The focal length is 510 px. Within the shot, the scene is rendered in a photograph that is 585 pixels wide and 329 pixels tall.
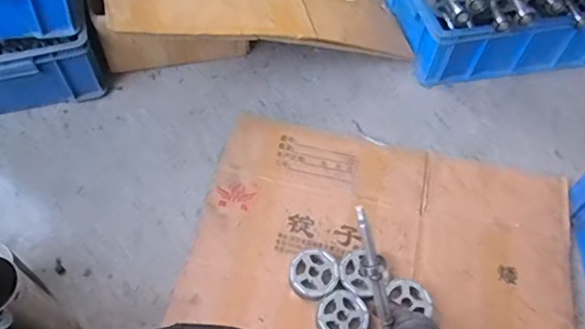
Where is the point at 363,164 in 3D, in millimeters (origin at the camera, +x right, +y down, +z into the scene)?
(130, 0, 946)

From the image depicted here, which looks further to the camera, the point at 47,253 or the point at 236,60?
the point at 236,60

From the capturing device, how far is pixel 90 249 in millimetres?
852

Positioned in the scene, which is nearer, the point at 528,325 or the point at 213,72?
the point at 528,325

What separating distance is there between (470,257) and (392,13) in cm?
59.2

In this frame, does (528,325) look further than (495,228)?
No

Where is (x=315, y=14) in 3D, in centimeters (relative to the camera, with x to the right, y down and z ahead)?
(4.3, -28.8, 99.1)

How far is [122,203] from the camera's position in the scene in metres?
0.90

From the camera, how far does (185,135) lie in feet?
3.22

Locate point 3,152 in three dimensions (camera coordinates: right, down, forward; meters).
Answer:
(-0.549, -0.022, 0.958)

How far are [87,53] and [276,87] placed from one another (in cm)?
36.8

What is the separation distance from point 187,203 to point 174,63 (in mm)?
329

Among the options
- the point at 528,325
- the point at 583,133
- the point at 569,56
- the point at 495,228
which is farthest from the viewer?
the point at 569,56

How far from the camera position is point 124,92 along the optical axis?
103.0cm

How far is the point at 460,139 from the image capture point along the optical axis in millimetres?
1012

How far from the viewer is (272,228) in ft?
2.87

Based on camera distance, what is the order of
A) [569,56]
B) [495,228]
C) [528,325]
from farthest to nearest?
[569,56]
[495,228]
[528,325]

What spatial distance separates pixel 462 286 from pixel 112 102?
73.5cm

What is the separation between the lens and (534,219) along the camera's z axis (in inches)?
35.20

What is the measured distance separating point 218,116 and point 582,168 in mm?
692

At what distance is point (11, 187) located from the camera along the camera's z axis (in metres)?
0.93

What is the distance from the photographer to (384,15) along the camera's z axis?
1.16m

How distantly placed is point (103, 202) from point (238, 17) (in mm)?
408
